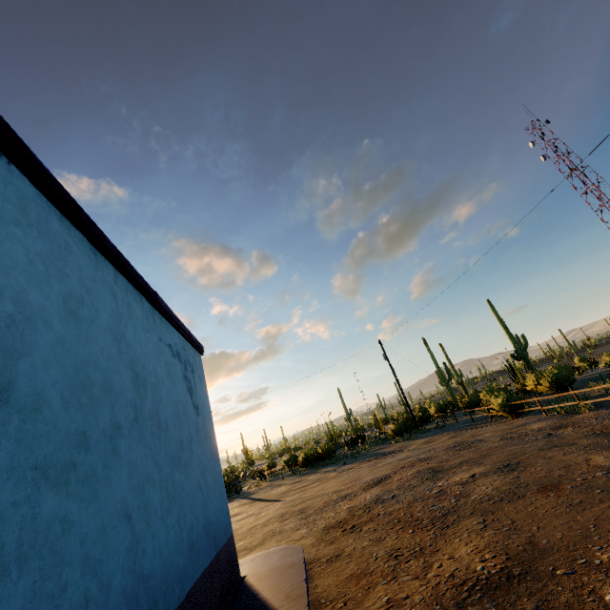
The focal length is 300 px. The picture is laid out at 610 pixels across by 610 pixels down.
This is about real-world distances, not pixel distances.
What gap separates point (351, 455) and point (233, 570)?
20398 millimetres

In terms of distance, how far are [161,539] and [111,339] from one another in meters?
2.33

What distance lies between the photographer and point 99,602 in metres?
2.29

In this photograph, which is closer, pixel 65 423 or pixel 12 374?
pixel 12 374

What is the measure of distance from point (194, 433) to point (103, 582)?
3.38 meters

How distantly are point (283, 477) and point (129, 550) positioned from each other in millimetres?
24656

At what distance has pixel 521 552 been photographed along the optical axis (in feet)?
12.0

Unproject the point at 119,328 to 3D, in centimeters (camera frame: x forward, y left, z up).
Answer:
(384, 233, -29)

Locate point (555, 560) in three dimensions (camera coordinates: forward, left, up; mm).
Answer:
(3314, -2719, -2781)

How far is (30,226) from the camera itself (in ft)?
8.77

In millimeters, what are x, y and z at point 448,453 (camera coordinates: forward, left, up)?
(11914, -5603, -5789)

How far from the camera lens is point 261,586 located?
532cm

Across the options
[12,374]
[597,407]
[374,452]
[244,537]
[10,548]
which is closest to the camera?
[10,548]

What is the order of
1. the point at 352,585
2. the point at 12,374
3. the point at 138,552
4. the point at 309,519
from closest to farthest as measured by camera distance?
the point at 12,374, the point at 138,552, the point at 352,585, the point at 309,519

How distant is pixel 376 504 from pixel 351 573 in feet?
11.7

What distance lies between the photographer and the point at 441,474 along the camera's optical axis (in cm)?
880

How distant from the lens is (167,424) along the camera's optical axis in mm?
4508

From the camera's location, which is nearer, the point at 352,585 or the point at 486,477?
the point at 352,585

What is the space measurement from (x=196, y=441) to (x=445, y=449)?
11.7 m

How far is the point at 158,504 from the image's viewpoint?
359 cm

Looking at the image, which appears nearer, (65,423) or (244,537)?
(65,423)

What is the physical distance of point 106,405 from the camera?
10.1ft

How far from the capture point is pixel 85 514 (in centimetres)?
239
